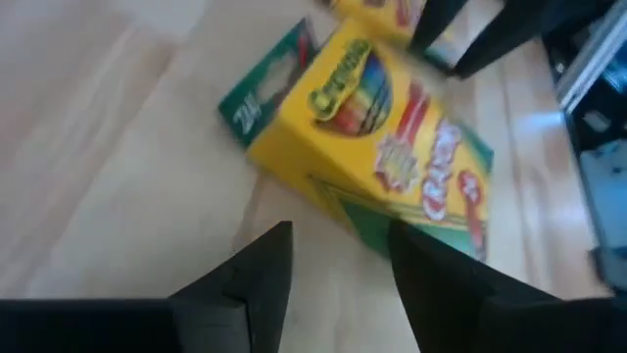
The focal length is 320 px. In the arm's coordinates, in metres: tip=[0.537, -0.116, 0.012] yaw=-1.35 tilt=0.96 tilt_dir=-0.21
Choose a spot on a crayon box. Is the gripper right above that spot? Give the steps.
Crayon box: at (376, 156)
Spot straight below the gripper: (324, 244)
Gap right in the picture ~ 0.003 m
Gap up in the picture ~ 0.024 m
Picture right, in the arm's axes = (cos(yaw), sin(yaw)) = (cos(-1.35), sin(-1.35)) = (0.219, -0.976)
Picture up, in the arm's axes = (-sin(yaw), cos(yaw)) = (0.976, 0.219)
Move = gap right * picture right + gap up * picture up = 0.003 * (0.219, -0.976) + 0.024 * (0.976, 0.219) = (0.024, 0.002) m
New position = tip + move = (0.537, -0.116) + (0.024, 0.002) = (0.561, -0.114) m
Length of the move = sqrt(0.024**2 + 0.002**2) = 0.024 m
Lined up (within 0.02 m)? 0.024 >= 0.02, so no
